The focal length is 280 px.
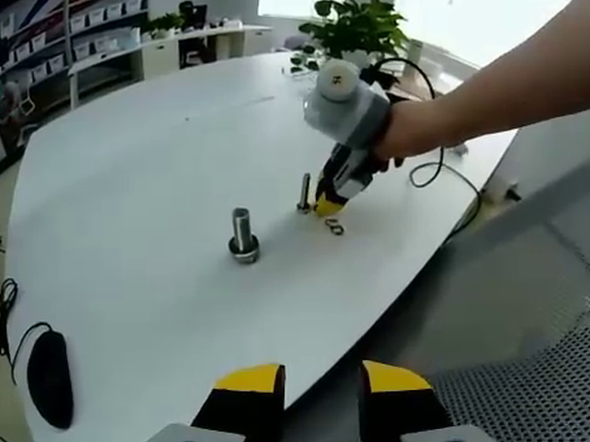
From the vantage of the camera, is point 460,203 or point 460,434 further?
point 460,203

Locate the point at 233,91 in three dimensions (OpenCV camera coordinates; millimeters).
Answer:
(-190, -391, 752)

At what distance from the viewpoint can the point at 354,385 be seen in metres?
0.224

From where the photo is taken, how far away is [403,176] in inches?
18.81

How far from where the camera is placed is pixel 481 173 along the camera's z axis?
1.773ft

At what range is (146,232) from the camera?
342 millimetres

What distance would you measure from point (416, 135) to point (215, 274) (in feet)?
0.858

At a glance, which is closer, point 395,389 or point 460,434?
point 460,434

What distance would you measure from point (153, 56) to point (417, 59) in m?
2.641

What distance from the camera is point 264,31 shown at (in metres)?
2.953

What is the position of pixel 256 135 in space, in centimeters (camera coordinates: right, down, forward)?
(-8.0, -17.4, 54.2)

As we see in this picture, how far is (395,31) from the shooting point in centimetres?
82.2

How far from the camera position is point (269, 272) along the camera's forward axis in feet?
1.015

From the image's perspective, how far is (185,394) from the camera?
203mm

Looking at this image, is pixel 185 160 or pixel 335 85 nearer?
pixel 335 85

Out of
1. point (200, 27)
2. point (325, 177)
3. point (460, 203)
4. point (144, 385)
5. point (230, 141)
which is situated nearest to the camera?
point (144, 385)

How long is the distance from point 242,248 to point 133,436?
23.6 centimetres

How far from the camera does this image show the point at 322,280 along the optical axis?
0.307 metres

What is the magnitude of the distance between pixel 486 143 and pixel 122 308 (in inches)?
38.77

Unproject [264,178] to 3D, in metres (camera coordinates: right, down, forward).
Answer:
(-0.049, -0.068, 0.435)

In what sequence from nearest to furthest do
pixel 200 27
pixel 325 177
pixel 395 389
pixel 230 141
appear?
pixel 395 389 → pixel 325 177 → pixel 230 141 → pixel 200 27

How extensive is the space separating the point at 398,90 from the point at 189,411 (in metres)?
1.126

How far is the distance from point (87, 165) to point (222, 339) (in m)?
0.496
